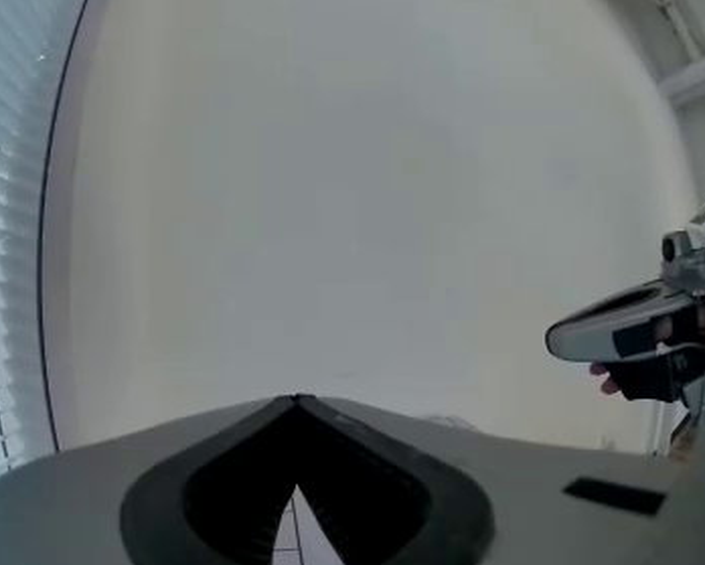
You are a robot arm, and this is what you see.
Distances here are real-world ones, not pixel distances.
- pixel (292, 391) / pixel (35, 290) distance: 0.45 m
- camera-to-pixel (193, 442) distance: 0.07 m
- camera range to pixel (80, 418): 0.22 m
